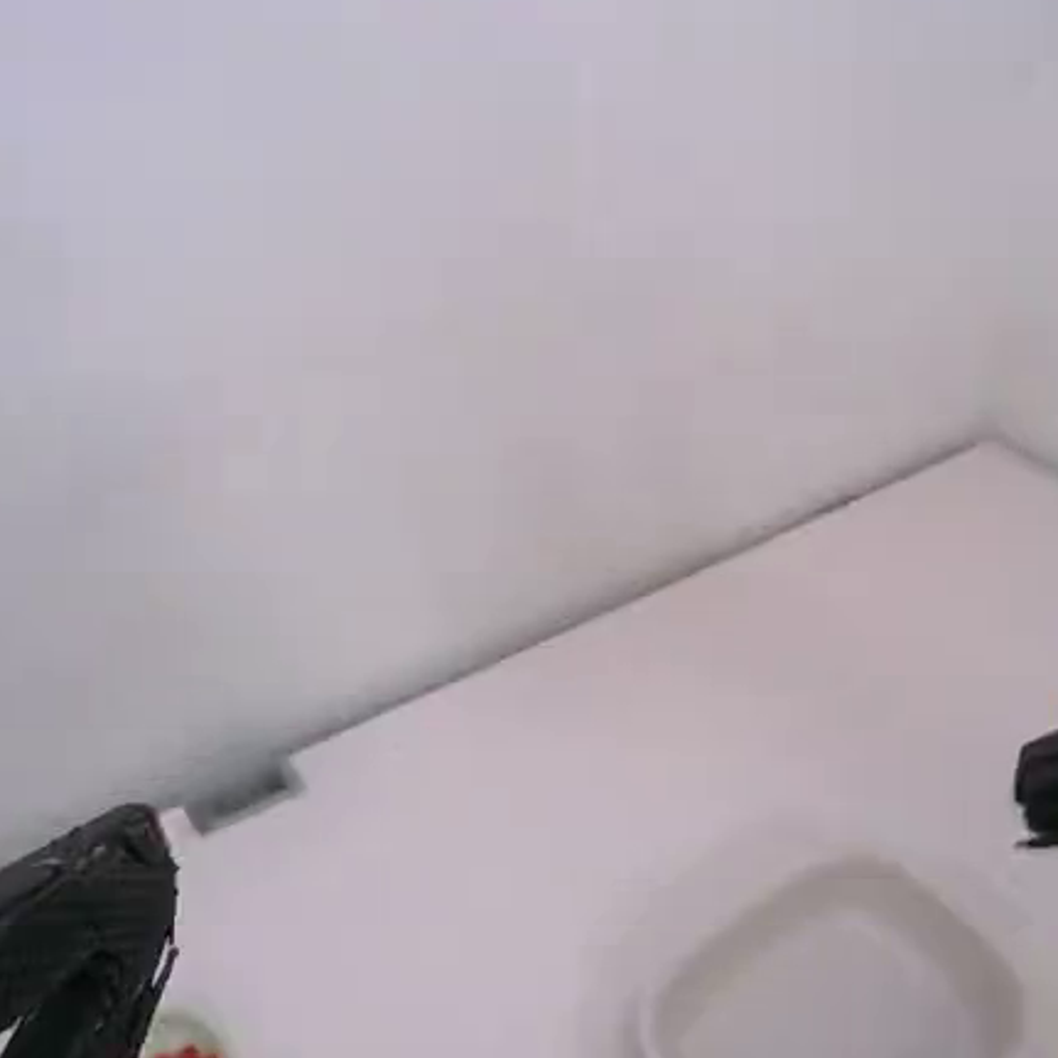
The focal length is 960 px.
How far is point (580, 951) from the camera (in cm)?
52.3
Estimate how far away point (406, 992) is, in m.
0.496
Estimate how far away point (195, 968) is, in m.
0.497
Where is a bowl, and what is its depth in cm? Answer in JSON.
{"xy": [826, 983], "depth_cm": 51.5}
